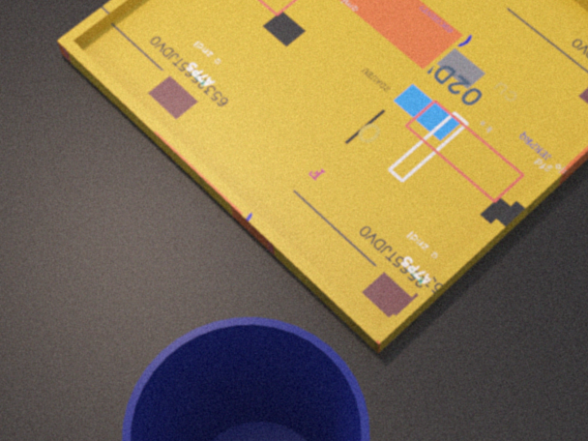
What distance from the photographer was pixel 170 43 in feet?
2.043

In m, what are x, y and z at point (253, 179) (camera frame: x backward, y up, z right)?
(-0.587, 0.019, -0.019)

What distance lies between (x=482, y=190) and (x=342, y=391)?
153 millimetres

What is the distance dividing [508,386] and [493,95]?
5.71 inches

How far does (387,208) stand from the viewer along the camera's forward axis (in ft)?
1.898

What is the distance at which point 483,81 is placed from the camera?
60.8 centimetres

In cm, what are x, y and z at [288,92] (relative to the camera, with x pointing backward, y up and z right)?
(-60.8, 6.1, -0.3)

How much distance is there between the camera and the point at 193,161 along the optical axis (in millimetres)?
583

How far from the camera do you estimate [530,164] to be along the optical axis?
58.6 centimetres

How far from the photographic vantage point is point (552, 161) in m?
0.587

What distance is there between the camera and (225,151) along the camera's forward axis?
595 millimetres

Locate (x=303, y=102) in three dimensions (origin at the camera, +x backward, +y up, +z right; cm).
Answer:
(-60.5, 5.7, 0.4)

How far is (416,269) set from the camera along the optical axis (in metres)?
0.565

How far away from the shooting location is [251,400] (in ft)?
1.703

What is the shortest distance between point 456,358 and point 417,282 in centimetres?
3.8
